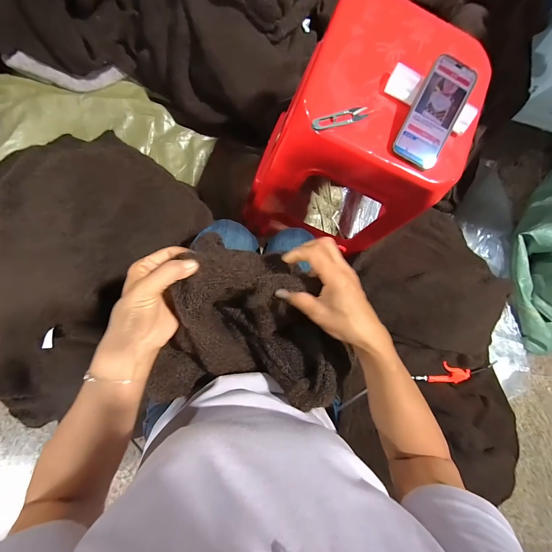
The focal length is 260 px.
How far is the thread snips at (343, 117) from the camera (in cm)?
40.4
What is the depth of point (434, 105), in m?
0.401
